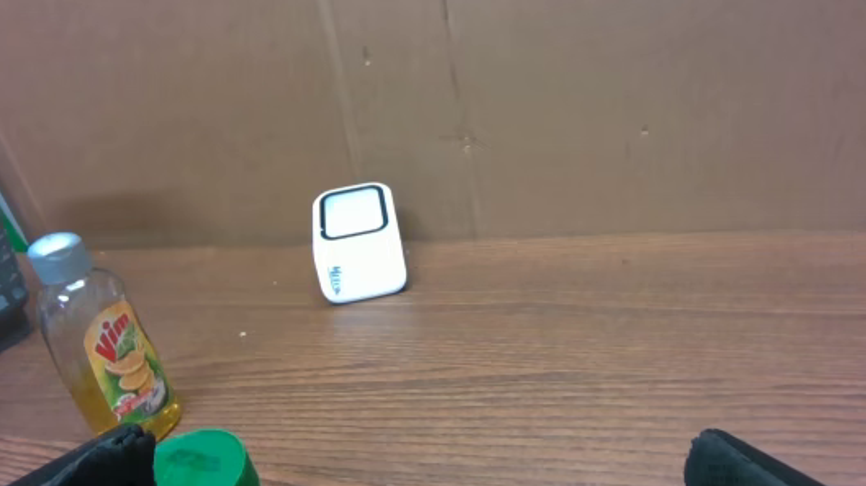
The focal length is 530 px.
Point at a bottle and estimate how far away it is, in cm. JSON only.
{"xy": [102, 351], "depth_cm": 36.6}
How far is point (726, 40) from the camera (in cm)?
48.9
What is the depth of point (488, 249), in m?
0.622
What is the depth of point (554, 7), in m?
0.519
